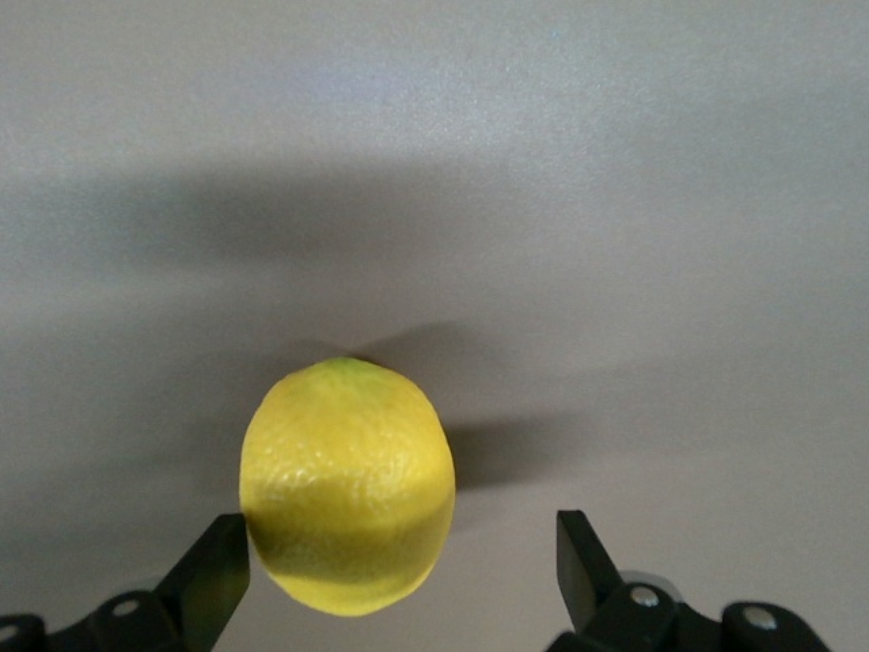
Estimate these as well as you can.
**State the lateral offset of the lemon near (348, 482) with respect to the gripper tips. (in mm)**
left: 12 mm

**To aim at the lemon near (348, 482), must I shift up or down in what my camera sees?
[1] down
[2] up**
2

